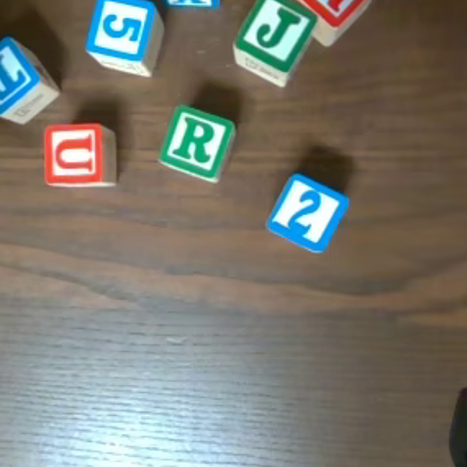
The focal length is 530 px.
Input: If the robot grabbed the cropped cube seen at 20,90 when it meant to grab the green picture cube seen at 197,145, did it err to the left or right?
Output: Left.
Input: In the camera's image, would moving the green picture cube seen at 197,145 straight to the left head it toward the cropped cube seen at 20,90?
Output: Yes.
